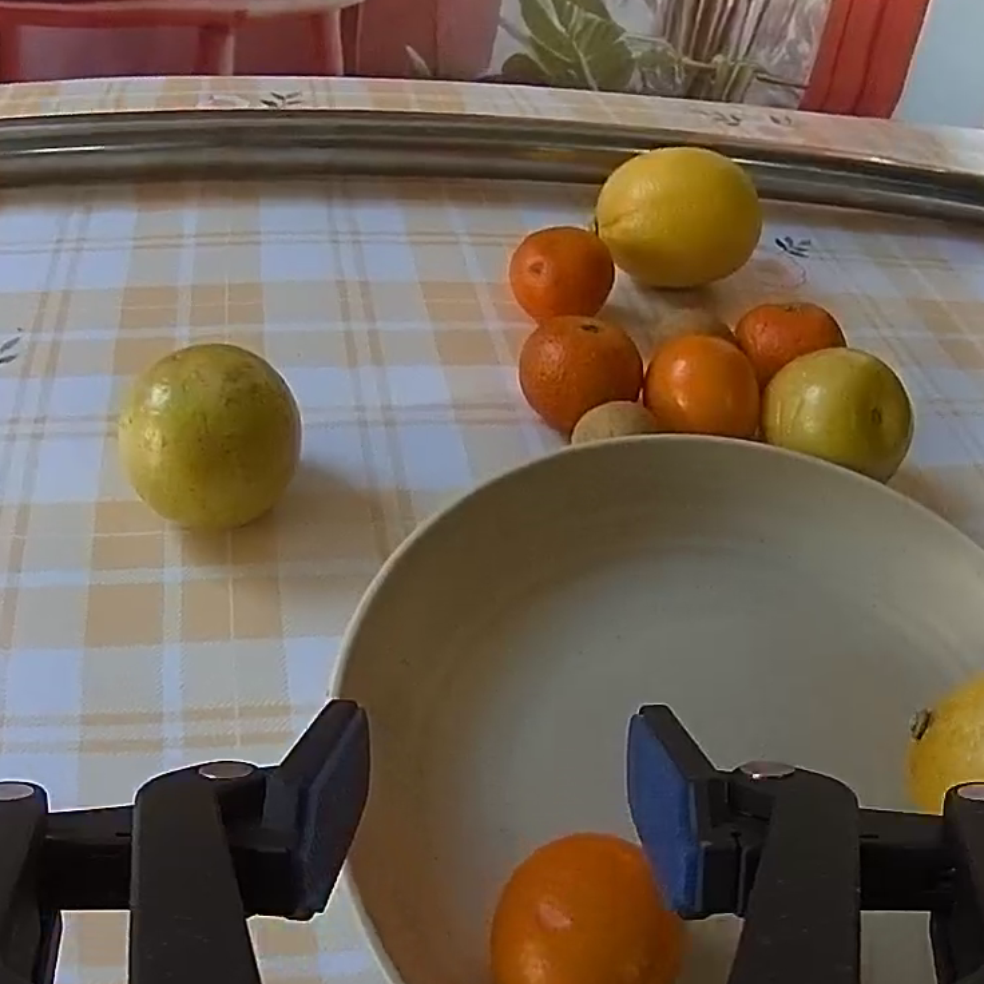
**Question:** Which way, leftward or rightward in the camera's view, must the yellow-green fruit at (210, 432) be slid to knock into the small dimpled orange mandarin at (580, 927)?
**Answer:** rightward

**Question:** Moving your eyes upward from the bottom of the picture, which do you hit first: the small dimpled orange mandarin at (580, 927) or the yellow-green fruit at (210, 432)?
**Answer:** the small dimpled orange mandarin

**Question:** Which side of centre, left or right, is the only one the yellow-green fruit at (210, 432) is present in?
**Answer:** left

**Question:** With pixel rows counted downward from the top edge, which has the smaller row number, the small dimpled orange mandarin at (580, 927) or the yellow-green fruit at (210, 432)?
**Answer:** the yellow-green fruit

